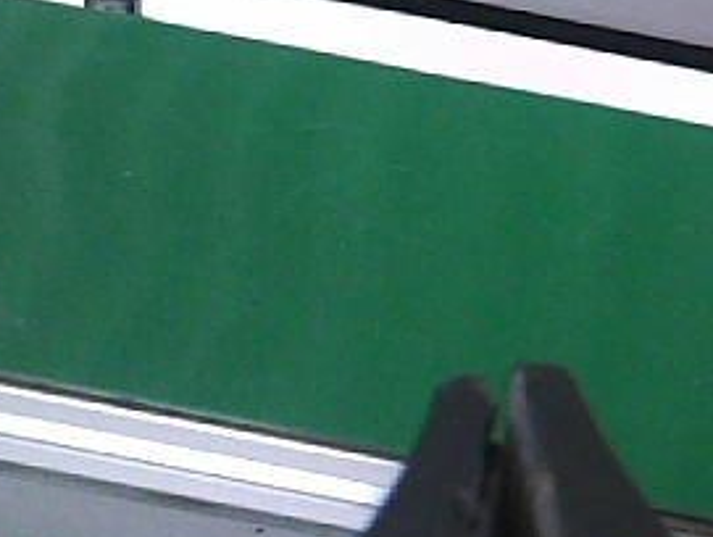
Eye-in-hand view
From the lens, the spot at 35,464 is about 0.269 m away.
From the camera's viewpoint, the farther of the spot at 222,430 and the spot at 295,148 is the spot at 295,148.
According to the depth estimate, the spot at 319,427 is 0.258 m from the camera.
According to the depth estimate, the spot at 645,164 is 0.341 m from the camera.
